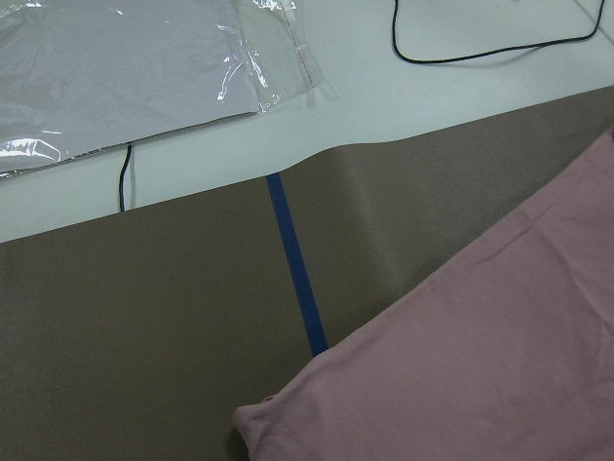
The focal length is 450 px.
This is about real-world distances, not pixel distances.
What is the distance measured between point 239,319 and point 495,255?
165 mm

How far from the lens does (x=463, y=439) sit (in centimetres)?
23.7

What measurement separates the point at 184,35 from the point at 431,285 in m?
0.46

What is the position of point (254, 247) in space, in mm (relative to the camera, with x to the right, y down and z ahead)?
(-35, 11, 302)

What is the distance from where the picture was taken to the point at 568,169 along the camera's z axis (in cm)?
31.3

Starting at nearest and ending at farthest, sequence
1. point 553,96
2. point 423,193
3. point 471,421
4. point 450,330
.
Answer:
point 471,421 → point 450,330 → point 423,193 → point 553,96

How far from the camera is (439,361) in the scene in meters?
0.26

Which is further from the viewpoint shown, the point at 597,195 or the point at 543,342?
the point at 597,195

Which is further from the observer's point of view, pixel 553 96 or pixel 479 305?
pixel 553 96

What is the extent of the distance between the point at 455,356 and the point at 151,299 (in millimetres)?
189

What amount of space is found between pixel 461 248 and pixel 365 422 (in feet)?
0.41

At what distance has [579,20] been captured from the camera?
531mm

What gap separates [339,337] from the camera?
0.27 m

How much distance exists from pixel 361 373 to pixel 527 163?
0.19 m

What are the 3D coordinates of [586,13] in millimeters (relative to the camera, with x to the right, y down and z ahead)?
(331, -258, 536)

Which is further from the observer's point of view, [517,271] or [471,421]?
[517,271]

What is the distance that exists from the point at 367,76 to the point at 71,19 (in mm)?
397

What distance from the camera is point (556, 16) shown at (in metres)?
0.54

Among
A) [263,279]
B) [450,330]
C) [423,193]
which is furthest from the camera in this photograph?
[423,193]

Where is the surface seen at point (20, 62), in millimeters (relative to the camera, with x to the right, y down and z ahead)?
(-355, -209, 561)

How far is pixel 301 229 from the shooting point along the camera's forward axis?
12.03 inches

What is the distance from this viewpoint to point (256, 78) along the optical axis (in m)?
0.53

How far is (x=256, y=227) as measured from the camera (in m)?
0.31
